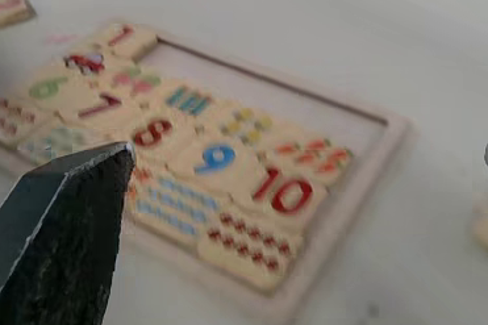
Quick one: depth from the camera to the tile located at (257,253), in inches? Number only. 7.7
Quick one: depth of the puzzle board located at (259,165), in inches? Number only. 9.1
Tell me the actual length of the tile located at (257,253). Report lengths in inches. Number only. 1.4
